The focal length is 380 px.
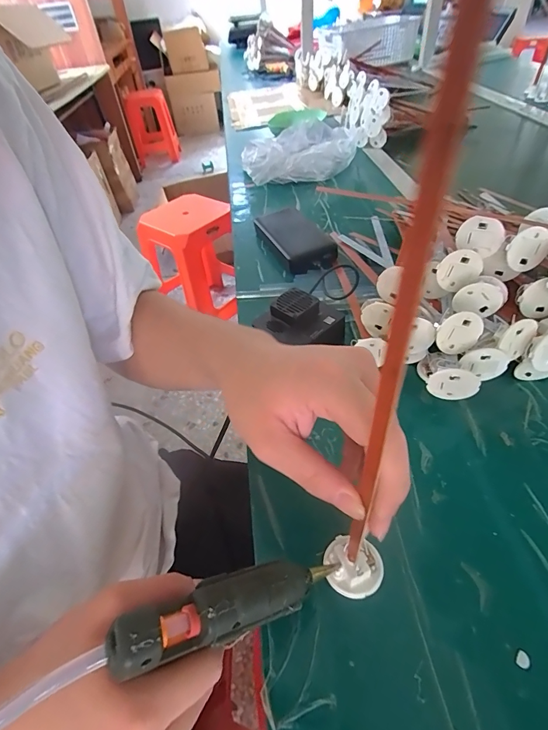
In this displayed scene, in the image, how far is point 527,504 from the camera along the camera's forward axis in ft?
0.896

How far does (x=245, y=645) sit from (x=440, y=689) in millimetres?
769

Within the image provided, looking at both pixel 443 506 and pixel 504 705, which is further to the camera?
pixel 443 506

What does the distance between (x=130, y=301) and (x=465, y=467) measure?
30.8 centimetres

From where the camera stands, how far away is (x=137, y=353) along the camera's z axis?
334 millimetres

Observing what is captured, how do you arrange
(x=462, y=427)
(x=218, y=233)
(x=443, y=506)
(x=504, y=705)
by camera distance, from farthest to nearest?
1. (x=218, y=233)
2. (x=462, y=427)
3. (x=443, y=506)
4. (x=504, y=705)

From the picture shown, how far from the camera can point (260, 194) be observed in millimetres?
753

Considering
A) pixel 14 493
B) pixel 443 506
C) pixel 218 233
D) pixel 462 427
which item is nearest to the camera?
pixel 14 493

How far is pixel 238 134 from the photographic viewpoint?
1.120 metres

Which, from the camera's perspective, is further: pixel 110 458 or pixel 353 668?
pixel 110 458

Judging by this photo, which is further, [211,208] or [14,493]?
[211,208]

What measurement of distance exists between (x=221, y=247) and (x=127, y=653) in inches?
77.91

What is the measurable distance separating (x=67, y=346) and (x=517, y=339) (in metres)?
0.348

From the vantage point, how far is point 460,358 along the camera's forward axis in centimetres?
32.3

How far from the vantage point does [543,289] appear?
0.329m

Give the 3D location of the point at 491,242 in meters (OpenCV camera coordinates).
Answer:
(0.203, -0.114, 0.352)

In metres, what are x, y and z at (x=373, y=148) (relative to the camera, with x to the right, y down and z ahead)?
(0.222, -0.483, 0.840)

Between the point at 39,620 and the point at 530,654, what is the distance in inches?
12.04

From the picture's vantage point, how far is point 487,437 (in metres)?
0.317

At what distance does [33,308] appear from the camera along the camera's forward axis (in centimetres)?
24.2

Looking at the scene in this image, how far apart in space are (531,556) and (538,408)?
0.134m

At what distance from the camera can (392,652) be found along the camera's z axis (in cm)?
22.4

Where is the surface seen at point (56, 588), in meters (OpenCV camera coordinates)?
(-0.150, 0.154, 0.261)
